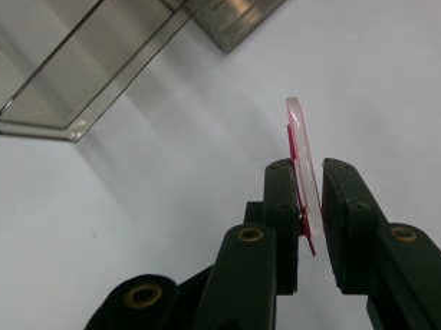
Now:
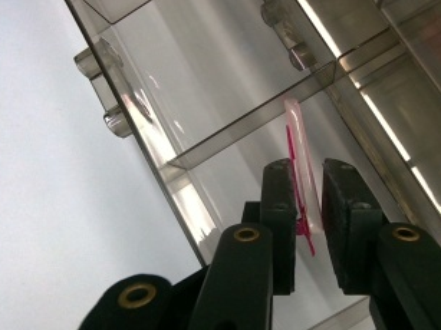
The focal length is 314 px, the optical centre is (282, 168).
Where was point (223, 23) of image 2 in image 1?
out of view
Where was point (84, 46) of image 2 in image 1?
out of view
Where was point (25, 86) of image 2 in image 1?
out of view
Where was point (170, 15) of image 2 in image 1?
out of view
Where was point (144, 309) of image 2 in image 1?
on the gripper
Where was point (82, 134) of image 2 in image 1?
out of view
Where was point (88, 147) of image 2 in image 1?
out of view
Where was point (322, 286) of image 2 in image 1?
[141, 108]
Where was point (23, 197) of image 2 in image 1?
out of view
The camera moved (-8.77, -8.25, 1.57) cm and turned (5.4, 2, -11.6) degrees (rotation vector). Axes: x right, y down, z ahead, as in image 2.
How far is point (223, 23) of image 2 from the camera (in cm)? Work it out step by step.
Same point in image 1: out of view, so can't triangulate
Depth ≈ 16.3 cm
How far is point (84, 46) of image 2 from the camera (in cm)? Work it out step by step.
Same point in image 1: out of view, so can't triangulate
Depth ≈ 16.4 cm
